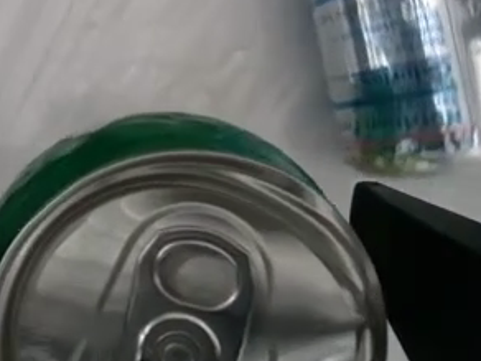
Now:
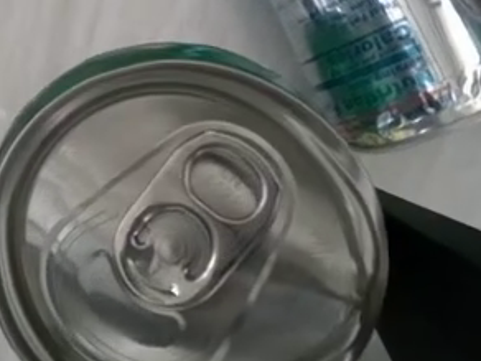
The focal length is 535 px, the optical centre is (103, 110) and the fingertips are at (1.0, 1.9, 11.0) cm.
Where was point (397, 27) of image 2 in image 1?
[438, 63]
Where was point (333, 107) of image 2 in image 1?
[354, 127]
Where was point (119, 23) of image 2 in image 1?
[149, 3]
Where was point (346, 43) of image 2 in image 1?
[385, 67]
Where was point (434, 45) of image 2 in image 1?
[467, 87]
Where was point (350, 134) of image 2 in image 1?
[364, 156]
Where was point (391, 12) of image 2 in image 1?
[435, 47]
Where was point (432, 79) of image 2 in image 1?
[458, 119]
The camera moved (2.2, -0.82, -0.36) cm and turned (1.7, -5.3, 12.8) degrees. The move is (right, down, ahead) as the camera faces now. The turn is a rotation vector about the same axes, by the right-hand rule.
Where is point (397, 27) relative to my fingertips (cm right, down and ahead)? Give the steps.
Same point in image 1: (438, 63)
Lens distortion: small
Corrected for the turn = (438, 63) rotated by (-1.7, 5.3, -12.8) degrees = (491, -7)
Shift in x = 491 - 397 = 94 px
Pixels from centre = 491 - 103 = 388 px
Depth = (focal length * move right - pixels from centre * move ahead) / shift = (535 * 2.2 - 388 * (-0.36)) / 94 = (1177 - (-139.68)) / 94 = 1316.68 / 94 = 14.0 cm
Right of the camera = (x - centre x) * depth / focal length = (397 - 103) * 14.0 / 535 = 7.7 cm
Down from the camera = (y - centre y) * depth / focal length = (27 - 110) * 14.0 / 535 = -2.2 cm
Offset = (right, down, depth) - fingertips = (7.7, -2.2, 14.0) - (1.0, 1.9, 11.0) = (6.7, -4.1, 3.0) cm
Would closing now pinch that exact spot? no
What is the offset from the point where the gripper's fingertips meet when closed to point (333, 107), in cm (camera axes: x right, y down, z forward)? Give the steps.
Same point in image 1: (354, 127)
Lens distortion: small
Corrected for the turn = (354, 127) rotated by (-1.7, 5.3, -12.8) degrees = (416, 79)
Shift in x = 416 - 333 = 83 px
Pixels from centre = 416 - 103 = 313 px
Depth = (focal length * move right - pixels from centre * move ahead) / shift = (535 * 2.2 - 313 * (-0.36)) / 83 = (1177 - (-112.68)) / 83 = 1289.68 / 83 = 15.5 cm
Right of the camera = (x - centre x) * depth / focal length = (333 - 103) * 15.5 / 535 = 6.7 cm
Down from the camera = (y - centre y) * depth / focal length = (107 - 110) * 15.5 / 535 = -0.1 cm
Offset = (right, down, depth) - fingertips = (6.7, -0.1, 15.5) - (1.0, 1.9, 11.0) = (5.7, -2.0, 4.5) cm
Would closing now pinch that exact spot? no
